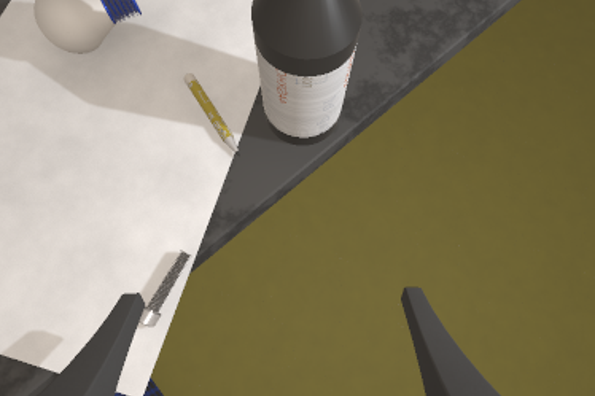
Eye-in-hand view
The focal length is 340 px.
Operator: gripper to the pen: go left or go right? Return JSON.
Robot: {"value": "left"}
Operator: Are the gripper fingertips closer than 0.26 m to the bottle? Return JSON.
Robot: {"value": true}
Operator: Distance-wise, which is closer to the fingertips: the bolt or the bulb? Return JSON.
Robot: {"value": "bolt"}
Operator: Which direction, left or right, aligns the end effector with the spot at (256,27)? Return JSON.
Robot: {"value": "left"}
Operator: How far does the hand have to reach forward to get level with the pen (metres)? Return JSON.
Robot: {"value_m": 0.205}
